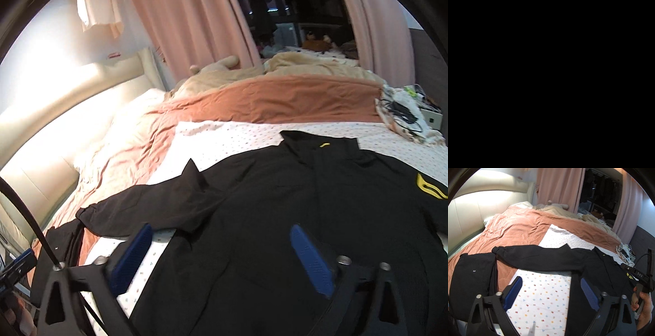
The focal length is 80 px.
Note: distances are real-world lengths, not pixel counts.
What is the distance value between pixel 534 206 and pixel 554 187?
1.805 ft

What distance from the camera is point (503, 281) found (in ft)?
0.817

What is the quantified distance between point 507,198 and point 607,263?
1.210m

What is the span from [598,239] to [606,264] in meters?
0.388

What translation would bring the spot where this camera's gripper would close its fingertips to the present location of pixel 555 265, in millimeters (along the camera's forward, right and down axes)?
(227, 20, 11)

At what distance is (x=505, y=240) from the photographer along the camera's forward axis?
0.464m

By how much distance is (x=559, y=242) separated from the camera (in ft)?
1.924

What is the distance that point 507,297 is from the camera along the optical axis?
2.52 inches

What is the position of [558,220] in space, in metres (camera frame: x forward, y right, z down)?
(0.728, 0.075, -0.339)

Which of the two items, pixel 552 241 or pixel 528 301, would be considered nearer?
pixel 528 301

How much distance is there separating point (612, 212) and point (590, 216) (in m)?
1.299

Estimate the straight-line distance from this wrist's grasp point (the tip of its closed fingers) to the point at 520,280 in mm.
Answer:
51

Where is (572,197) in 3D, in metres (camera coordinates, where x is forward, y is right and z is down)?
(1.122, 0.384, -1.044)

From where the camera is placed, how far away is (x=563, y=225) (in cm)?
70.2

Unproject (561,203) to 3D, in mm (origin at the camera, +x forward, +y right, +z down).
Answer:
(1263, 203, -968)

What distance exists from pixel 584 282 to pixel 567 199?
1.557 m

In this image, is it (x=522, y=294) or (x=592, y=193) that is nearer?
(x=522, y=294)

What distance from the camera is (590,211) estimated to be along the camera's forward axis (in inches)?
73.90

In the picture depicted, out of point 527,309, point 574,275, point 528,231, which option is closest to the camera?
point 527,309

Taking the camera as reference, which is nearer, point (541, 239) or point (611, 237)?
point (541, 239)

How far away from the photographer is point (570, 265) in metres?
0.365

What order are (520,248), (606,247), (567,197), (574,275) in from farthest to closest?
(567,197) > (606,247) > (520,248) > (574,275)

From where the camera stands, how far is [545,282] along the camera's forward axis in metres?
0.294

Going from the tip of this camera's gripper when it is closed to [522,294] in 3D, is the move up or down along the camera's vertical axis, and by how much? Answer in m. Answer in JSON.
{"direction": "down", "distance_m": 0.096}

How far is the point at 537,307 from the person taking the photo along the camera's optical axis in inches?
8.26

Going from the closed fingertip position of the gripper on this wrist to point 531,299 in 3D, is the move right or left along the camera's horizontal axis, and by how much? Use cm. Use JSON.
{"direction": "left", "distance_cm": 6.3}

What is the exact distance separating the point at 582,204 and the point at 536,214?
70.31 inches
